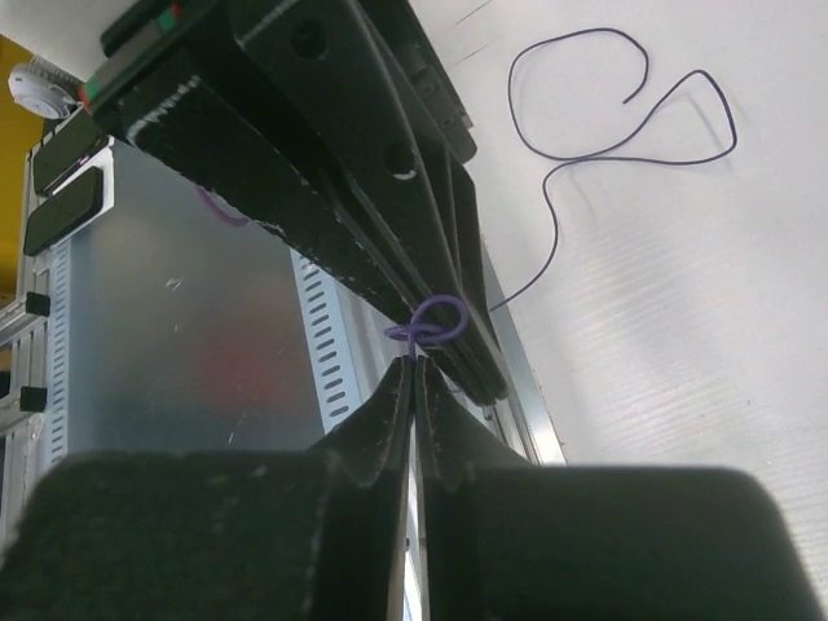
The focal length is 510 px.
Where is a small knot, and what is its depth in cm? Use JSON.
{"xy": [418, 333], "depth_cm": 14.2}
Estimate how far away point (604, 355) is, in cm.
30.7
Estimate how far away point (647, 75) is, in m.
0.339
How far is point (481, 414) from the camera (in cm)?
33.5
